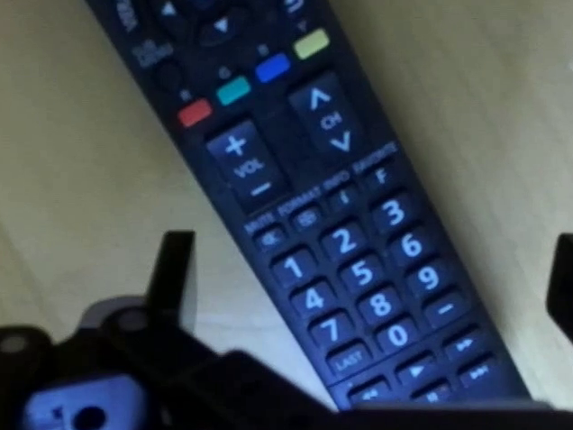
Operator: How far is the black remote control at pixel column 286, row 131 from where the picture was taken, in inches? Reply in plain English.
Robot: Looks like 6.4 inches.
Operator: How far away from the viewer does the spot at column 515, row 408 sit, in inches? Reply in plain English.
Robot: The camera is 3.9 inches from the spot at column 515, row 408.
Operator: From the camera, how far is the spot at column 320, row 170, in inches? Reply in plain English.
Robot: Estimated at 6.5 inches.
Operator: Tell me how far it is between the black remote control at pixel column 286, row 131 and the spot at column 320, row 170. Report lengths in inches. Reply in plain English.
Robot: roughly 0.5 inches
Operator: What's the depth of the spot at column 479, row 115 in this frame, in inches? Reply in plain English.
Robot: 7.6 inches.
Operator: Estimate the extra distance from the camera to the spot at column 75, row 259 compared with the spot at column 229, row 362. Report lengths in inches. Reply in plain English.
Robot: Depth difference is 3.7 inches.
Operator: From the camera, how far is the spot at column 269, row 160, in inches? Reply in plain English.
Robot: I'd say 6.4 inches.
